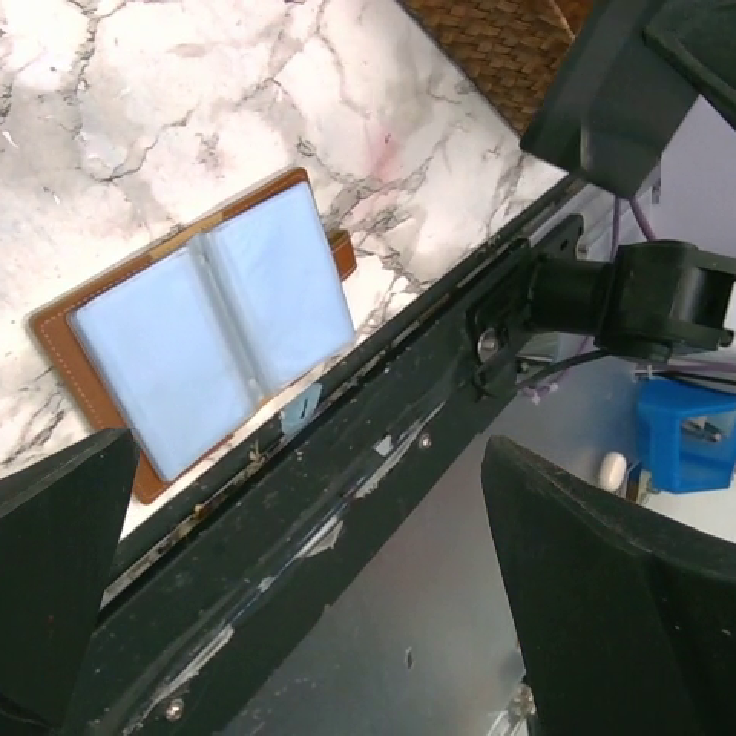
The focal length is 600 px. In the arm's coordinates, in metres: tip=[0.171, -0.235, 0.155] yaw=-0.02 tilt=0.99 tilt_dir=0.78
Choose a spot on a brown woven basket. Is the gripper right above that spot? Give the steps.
Brown woven basket: pixel (509, 45)
Where the gripper would land: (65, 369)
Offset right in the image ≈ 0.262 m
Offset up in the image ≈ 0.163 m
Image right, in the arm's axes = (cos(yaw), sin(yaw)) = (cos(-0.02), sin(-0.02)) = (1.000, -0.020)
Image up, in the arm's axes = (-sin(yaw), cos(yaw)) = (0.020, 1.000)
Move = offset right × image right + offset up × image up = 0.262 × (1.000, -0.020) + 0.163 × (0.020, 1.000) = (0.265, 0.158) m
Target = tip + move = (0.171, -0.235) + (0.265, 0.158) = (0.436, -0.077) m
Length of the move = √(0.265² + 0.158²) = 0.309 m
Lined up (within 0.02 m)? 0.309 ≥ 0.02, so no
